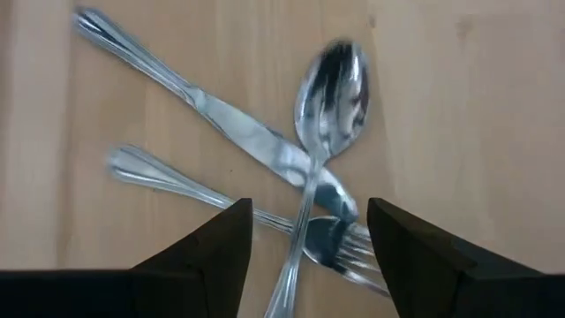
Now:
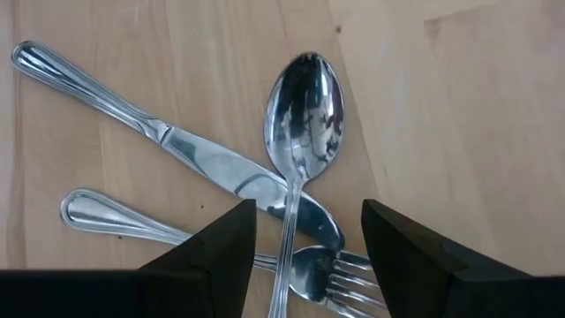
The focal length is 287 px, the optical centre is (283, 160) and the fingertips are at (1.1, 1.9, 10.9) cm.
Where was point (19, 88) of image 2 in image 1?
[74, 47]
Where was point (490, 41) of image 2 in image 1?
[516, 46]
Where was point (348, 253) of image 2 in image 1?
[358, 227]
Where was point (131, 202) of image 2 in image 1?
[167, 160]
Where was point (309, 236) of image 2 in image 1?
[325, 207]
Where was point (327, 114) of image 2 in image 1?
[355, 96]
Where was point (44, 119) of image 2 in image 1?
[95, 78]
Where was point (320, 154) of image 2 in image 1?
[345, 132]
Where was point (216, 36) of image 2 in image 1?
[259, 21]
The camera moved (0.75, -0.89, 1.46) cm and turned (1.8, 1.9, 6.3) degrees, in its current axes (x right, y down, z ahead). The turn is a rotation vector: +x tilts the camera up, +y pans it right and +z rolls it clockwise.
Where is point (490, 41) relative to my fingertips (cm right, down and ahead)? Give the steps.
In image 1: (516, 46)
Lens distortion: small
Without the rotation = (516, 46) rotated by (-1.8, -1.9, -6.3) degrees = (485, 36)
Shift in x = 485 - 490 = -5 px, too small to triangulate
Depth: about 14.7 cm
Right of the camera = (x - centre x) * depth / focal length = (490 - 283) * 14.7 / 287 = 10.6 cm
Down from the camera = (y - centre y) * depth / focal length = (41 - 160) * 14.7 / 287 = -6.1 cm
Offset = (right, down, depth) - fingertips = (10.6, -6.1, 14.7) - (1.1, 1.9, 10.9) = (9.5, -8.0, 3.8) cm
Between the fingers? no
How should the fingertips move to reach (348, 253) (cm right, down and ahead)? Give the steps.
In image 1: (358, 227)
Lens distortion: small
Without the rotation = (358, 227) rotated by (-1.8, -1.9, -6.3) degrees = (356, 228)
Shift in y = 228 - 253 = -25 px
Pixels from centre = 228 - 160 = 68 px
Depth = (focal length * move down - pixels from centre * move ahead) / shift = (287 * (-0.89) - 68 * 1.46) / (-25) = (-255.43 - 99.28) / (-25) = -354.71 / (-25) = 14.2 cm
Right of the camera = (x - centre x) * depth / focal length = (348 - 283) * 14.2 / 287 = 3.2 cm
Down from the camera = (y - centre y) * depth / focal length = (253 - 160) * 14.2 / 287 = 4.6 cm
Offset = (right, down, depth) - fingertips = (3.2, 4.6, 14.2) - (1.1, 1.9, 10.9) = (2.1, 2.7, 3.3) cm
Between the fingers? no
